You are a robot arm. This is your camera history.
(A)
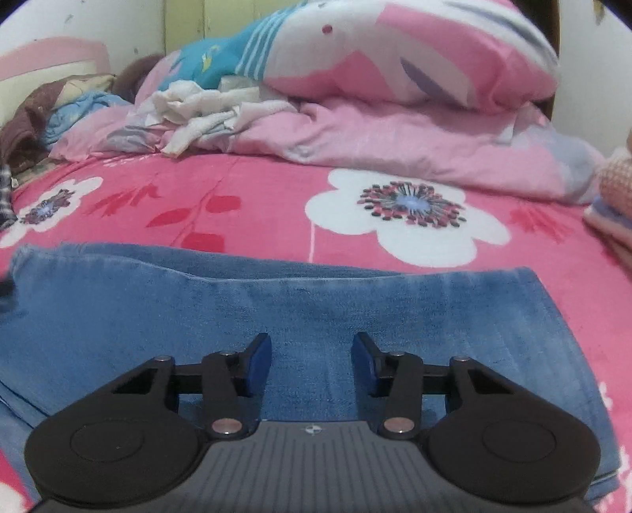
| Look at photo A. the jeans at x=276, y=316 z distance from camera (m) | 0.17 |
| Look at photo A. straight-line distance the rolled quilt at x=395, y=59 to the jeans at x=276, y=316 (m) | 0.52 |
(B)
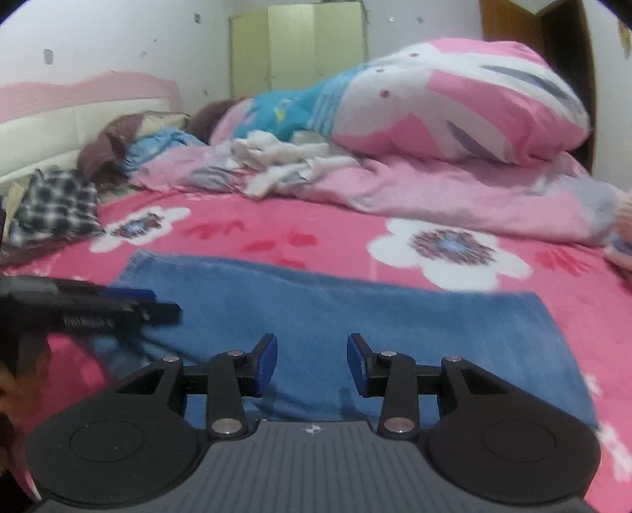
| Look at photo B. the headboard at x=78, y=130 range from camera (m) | 0.80 |
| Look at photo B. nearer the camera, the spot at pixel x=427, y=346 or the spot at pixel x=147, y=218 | spot at pixel x=427, y=346 |
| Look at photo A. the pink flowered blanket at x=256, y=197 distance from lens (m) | 0.35 |
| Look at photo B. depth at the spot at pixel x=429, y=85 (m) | 0.51 |
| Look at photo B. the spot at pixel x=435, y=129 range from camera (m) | 0.56 |
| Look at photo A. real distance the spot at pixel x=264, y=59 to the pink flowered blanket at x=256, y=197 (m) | 0.40 |
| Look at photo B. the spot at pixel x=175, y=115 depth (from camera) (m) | 1.23 |
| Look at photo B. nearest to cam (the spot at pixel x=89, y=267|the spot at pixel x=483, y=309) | spot at pixel x=483, y=309 |
